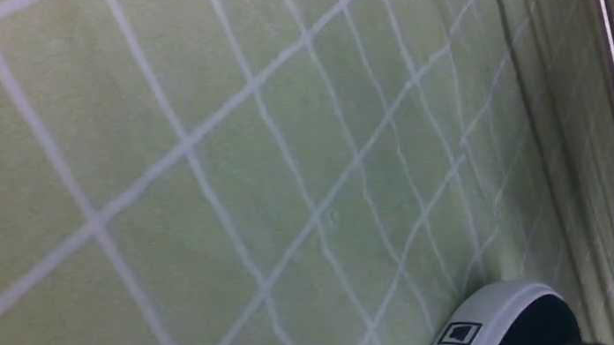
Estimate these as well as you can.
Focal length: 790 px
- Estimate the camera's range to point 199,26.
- 25.4 cm
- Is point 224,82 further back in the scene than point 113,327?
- Yes
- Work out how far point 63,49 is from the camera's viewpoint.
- 20.7 cm
